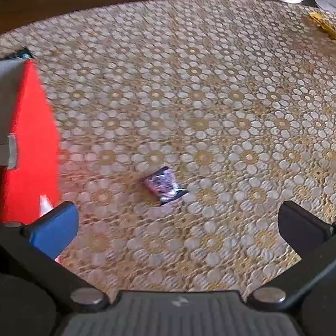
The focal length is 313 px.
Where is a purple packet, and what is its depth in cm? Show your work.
Position in the image: (164, 185)
Opposite edges: (154, 194), (175, 178)
Size in the image = √((175 − 154)² + (194 − 178)²) = 26 px
True size ≈ 2.5 cm
Distance = focal length × true size / size in the image = 313 × 2.5 / 26 = 30.1 cm
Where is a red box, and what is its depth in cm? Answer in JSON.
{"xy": [28, 144], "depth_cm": 21.2}
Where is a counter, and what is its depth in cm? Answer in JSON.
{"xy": [223, 86], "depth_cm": 38.9}
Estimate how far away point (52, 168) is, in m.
0.279
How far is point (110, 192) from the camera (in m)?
0.286
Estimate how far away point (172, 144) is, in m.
0.327
